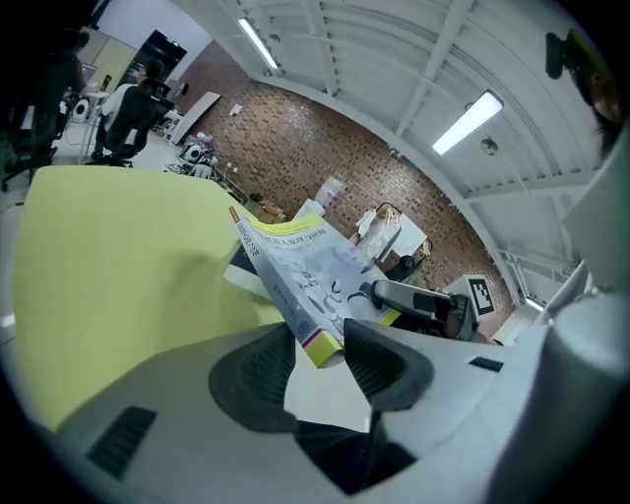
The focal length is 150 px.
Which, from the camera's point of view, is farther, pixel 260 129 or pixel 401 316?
pixel 260 129

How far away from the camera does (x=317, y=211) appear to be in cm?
233.2

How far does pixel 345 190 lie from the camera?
7.961 ft

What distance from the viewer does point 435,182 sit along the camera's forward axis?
2.105 metres

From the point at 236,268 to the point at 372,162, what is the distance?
278.5 centimetres

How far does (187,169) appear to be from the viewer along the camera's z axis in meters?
1.851

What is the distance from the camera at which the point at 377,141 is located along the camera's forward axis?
218.1 cm

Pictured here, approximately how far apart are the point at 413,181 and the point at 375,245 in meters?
1.465

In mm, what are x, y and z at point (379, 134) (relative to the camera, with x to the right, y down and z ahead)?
(1120, -2086, 2142)

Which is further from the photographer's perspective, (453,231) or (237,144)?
(237,144)

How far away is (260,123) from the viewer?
2.460 meters

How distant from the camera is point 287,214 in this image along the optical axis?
266.0cm

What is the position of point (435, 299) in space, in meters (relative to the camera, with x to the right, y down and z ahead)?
(0.124, 0.051, 0.127)

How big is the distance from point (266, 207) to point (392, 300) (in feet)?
7.667

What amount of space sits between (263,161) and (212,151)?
1385mm

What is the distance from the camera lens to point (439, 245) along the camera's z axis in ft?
7.415

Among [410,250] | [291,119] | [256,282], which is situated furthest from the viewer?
[291,119]

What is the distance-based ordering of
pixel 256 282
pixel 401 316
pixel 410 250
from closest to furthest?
pixel 401 316 → pixel 256 282 → pixel 410 250

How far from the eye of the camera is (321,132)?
2.323 m

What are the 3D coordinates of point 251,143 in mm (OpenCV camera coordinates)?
(-1351, -2243, 2554)

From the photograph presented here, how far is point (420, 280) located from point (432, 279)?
255 millimetres

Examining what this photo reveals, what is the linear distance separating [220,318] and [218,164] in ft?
12.737

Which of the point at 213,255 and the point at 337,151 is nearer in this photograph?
the point at 213,255
